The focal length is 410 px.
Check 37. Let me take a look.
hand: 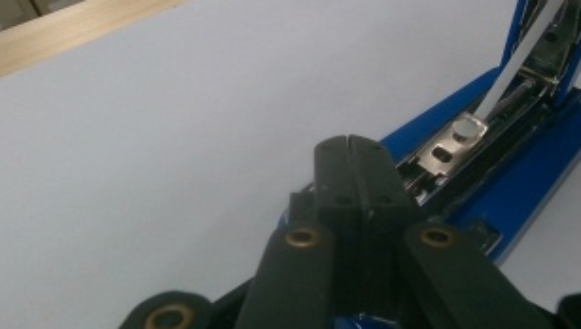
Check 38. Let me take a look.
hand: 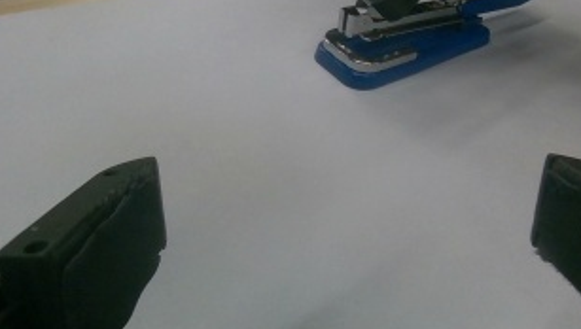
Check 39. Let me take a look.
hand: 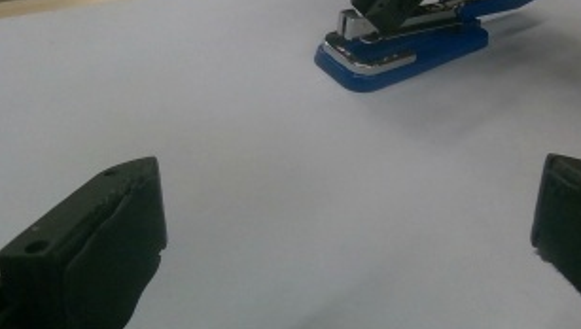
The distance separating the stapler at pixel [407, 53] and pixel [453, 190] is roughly 0.108 meters.
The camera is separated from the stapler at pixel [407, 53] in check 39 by 0.266 meters.
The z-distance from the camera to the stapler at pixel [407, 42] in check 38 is 0.272 meters.
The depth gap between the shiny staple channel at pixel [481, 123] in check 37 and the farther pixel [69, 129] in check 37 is 0.068 meters.
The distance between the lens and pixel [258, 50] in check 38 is 0.292 meters.
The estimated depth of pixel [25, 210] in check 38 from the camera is 0.187 meters.
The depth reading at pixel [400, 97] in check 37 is 0.182 meters.
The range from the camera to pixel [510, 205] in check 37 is 0.129 meters.
